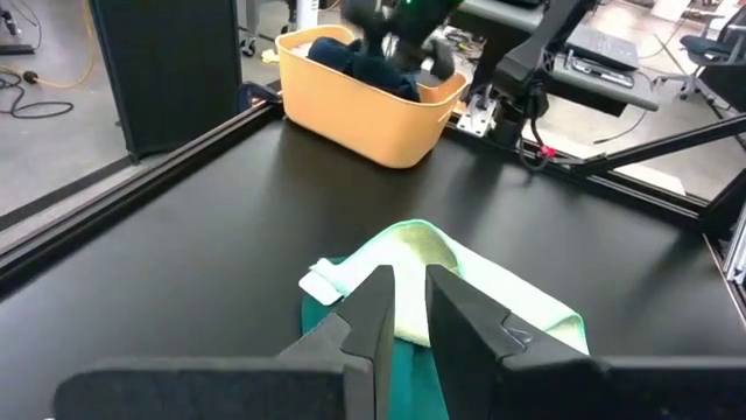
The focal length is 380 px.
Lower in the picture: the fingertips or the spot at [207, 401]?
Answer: In the picture, the spot at [207, 401] appears lower than the fingertips.
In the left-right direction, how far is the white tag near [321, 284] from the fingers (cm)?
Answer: About 6.1 centimeters left, I think.
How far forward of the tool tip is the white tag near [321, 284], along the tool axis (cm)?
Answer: Roughly 20.5 centimeters.
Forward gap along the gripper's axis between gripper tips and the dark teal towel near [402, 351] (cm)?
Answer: About 13.3 centimeters along the axis.
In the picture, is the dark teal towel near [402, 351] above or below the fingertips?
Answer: In the picture, the dark teal towel near [402, 351] is below the fingertips.
